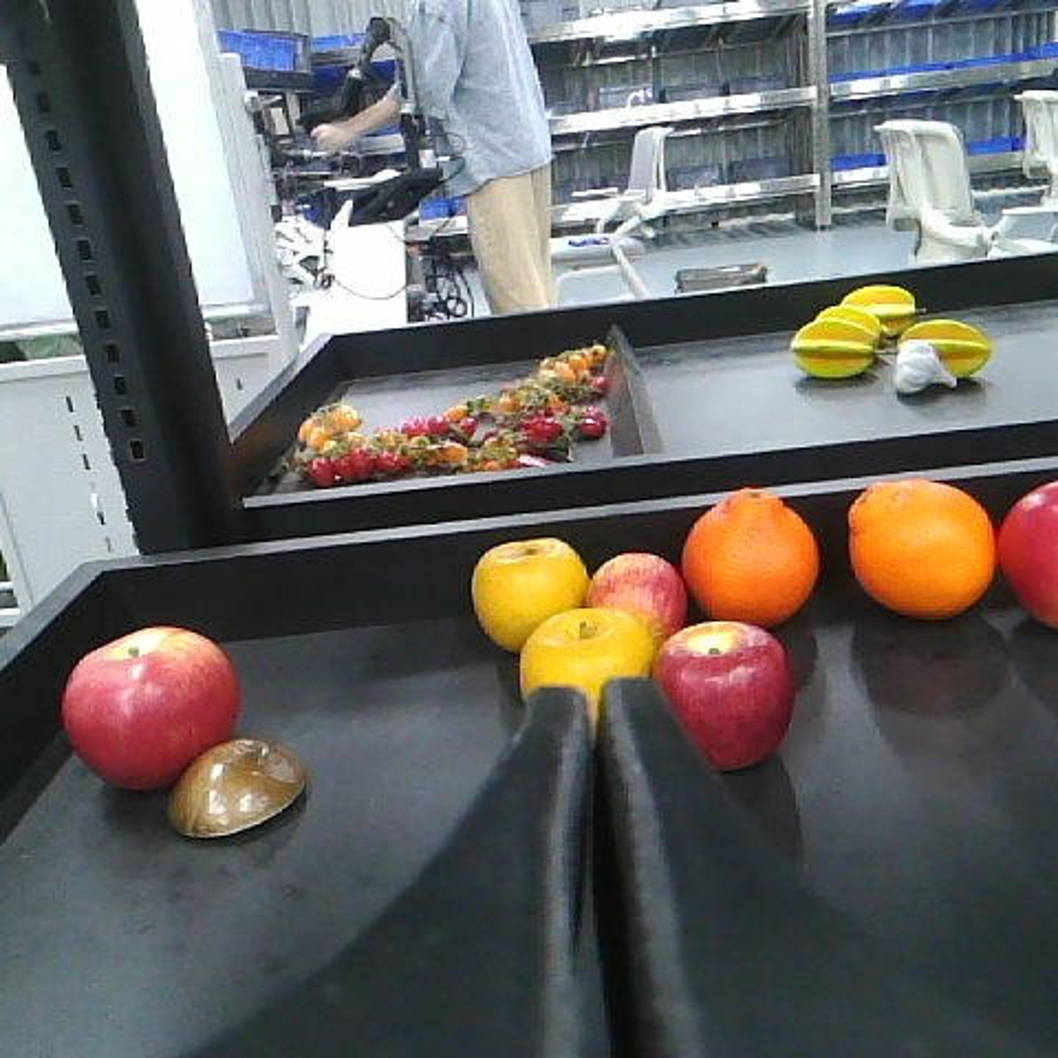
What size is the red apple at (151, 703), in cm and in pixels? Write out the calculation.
Physical span ≈ 8.4 cm
Edges: (120, 640), (184, 768)
Span in pixels = √((184 - 120)² + (768 - 640)²) = 143 px
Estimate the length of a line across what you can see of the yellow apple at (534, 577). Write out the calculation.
Physical span ≈ 8.0 cm
Edges: (478, 618), (573, 550)
Span in pixels = √((573 - 478)² + (618 - 550)²) = 117 px
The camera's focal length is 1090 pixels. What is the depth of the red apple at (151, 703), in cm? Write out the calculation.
Depth = focal length · physical span / span in pixels = 1090 · 8.4 / 143 = 64.0 cm
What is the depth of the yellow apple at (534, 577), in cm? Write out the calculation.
Depth = focal length · physical span / span in pixels = 1090 · 8.0 / 117 = 74.5 cm
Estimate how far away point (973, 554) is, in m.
0.713
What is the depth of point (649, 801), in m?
0.090
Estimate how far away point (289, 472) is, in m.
1.178
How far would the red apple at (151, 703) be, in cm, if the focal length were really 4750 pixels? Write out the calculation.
Depth = focal length · physical span / span in pixels = 4750 · 8.4 / 143 = 279.0 cm
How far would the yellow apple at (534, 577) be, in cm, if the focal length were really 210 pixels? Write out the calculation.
Depth = focal length · physical span / span in pixels = 210 · 8.0 / 117 = 14.4 cm
